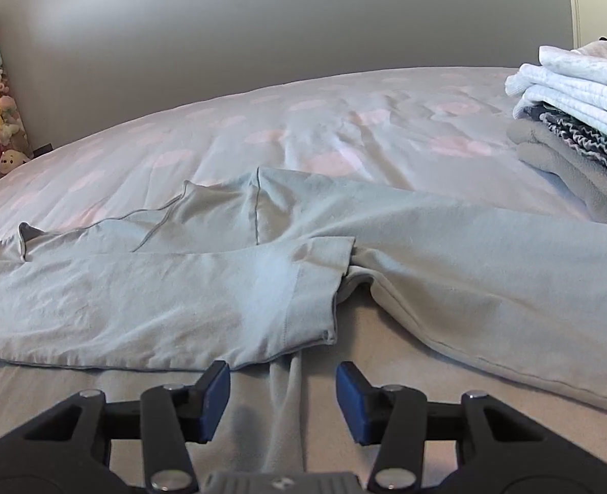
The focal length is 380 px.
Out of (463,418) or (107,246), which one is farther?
(107,246)

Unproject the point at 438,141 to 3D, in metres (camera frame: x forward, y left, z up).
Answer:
(0.421, -0.159, 0.126)

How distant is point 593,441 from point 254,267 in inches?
9.03

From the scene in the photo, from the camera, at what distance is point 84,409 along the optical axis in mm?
73

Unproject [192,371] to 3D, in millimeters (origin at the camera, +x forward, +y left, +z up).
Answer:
(194, 60, -67)

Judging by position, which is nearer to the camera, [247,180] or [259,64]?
[247,180]

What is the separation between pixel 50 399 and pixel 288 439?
0.495ft

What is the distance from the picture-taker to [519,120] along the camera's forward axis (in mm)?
354

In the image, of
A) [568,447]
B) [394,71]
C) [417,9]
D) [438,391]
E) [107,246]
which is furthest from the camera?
[417,9]

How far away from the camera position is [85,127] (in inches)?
67.48

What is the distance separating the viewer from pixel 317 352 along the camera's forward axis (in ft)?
0.64

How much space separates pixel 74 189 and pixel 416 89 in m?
0.64

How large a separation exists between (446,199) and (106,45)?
188.7 cm

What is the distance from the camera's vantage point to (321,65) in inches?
63.72

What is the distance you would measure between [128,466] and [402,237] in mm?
219

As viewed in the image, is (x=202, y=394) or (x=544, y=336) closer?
(x=202, y=394)

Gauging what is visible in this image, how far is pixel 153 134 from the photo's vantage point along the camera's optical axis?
2.330 ft

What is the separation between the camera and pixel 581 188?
259mm

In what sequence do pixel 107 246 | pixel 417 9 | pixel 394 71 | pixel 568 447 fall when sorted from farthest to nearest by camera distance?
pixel 417 9
pixel 394 71
pixel 107 246
pixel 568 447

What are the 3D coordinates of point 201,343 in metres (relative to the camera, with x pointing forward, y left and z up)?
(0.209, 0.059, -0.055)

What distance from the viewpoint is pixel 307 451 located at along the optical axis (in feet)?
0.48

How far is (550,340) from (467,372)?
0.178ft

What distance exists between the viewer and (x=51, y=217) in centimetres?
44.2
